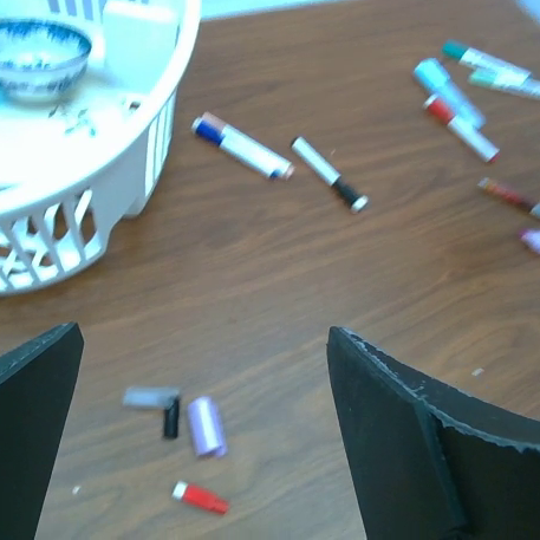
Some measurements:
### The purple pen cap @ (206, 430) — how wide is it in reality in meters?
Around 0.024 m

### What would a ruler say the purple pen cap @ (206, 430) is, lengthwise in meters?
Around 0.043 m

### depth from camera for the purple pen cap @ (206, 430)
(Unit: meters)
Around 0.348 m

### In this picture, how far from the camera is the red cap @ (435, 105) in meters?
Around 0.568 m

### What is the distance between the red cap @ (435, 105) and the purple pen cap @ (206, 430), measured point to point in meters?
Around 0.476 m

